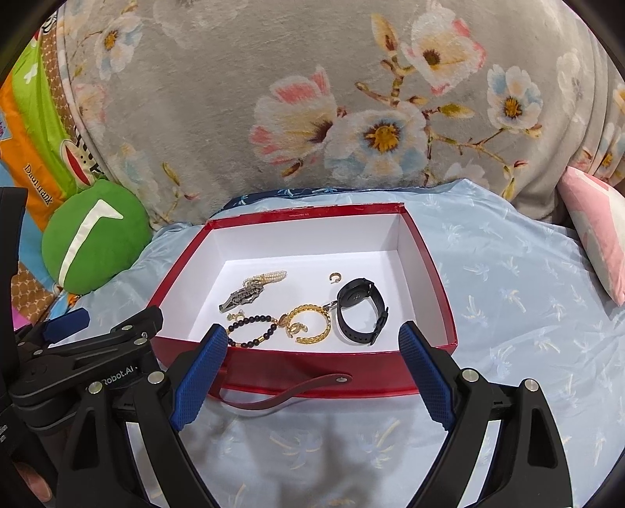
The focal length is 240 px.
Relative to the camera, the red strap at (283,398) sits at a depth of 0.187 metres.
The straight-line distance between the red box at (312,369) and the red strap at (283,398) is 0.039 metres.
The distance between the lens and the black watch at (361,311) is 0.314 metres.
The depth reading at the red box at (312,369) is 0.191 metres.
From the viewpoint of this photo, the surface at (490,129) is 0.348 metres away.
